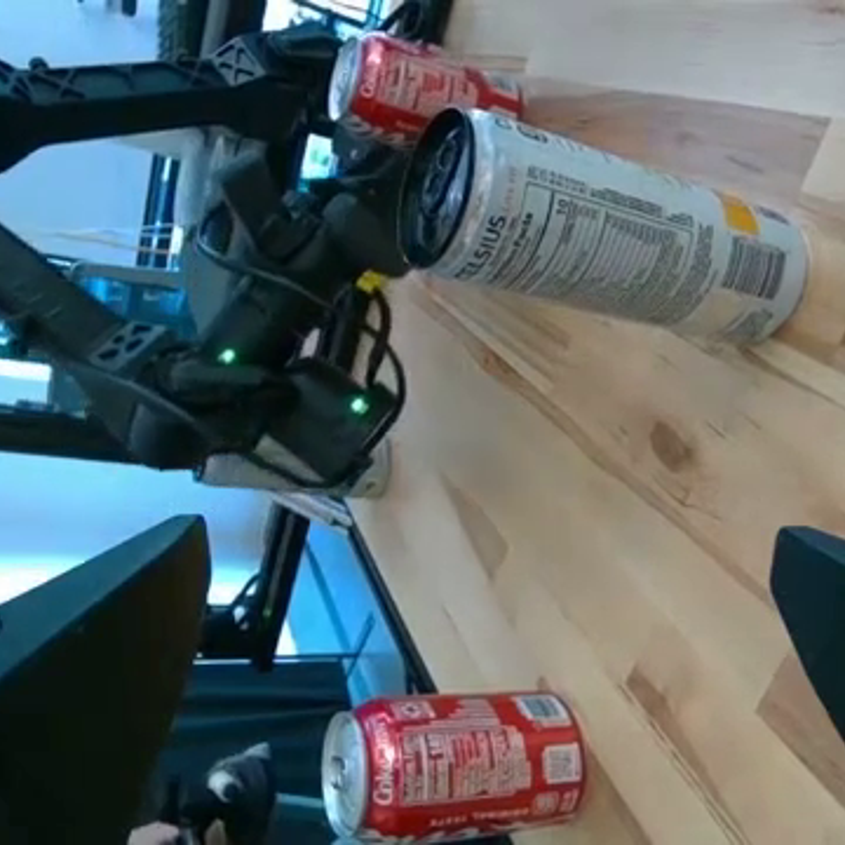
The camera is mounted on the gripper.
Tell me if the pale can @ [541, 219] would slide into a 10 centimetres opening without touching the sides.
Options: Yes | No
Yes
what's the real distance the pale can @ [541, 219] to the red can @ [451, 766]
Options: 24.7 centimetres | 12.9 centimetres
24.7 centimetres
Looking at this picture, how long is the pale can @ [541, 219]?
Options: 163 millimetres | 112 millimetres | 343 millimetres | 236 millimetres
163 millimetres
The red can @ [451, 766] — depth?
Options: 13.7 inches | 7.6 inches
13.7 inches
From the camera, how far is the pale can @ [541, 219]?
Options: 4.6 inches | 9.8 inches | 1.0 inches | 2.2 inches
9.8 inches
